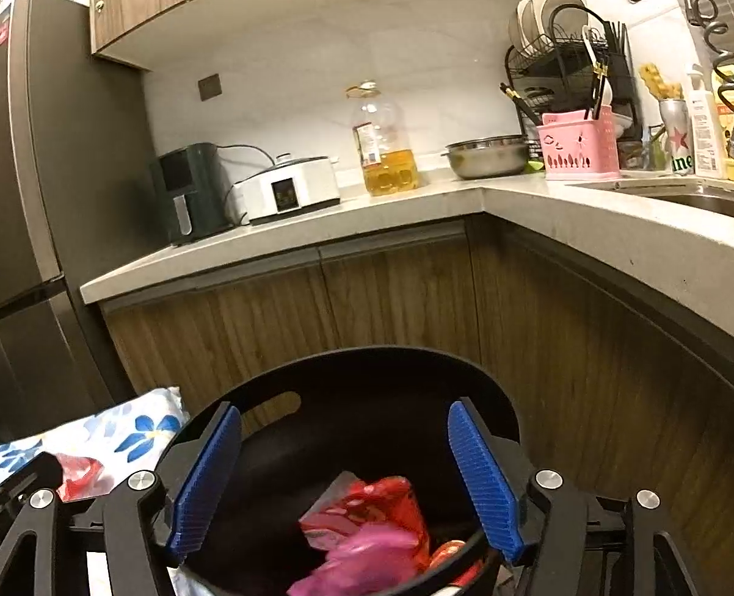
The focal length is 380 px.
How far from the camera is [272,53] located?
3.545ft

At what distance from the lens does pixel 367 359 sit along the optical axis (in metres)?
0.302

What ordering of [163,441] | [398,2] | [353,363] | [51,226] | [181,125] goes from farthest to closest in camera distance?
[181,125], [398,2], [51,226], [163,441], [353,363]

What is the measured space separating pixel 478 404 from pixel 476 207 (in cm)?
51.6

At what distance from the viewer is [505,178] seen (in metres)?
0.868

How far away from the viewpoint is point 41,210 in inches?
24.91

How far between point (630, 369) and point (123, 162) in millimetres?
1369

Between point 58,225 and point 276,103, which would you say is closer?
point 58,225

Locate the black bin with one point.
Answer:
[349, 536]

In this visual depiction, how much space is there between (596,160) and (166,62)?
57.13 inches

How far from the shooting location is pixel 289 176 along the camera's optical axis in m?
0.913

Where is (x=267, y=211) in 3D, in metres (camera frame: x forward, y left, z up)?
(0.940, 0.261, 0.229)

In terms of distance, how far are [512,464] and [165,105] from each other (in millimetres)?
1536

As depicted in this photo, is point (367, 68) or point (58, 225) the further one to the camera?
point (367, 68)

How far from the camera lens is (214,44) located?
106.0 cm

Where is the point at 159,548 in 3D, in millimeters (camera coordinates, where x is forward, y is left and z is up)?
(56, 43, -53)

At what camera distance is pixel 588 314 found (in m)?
0.372

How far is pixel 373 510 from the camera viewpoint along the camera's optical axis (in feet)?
0.937
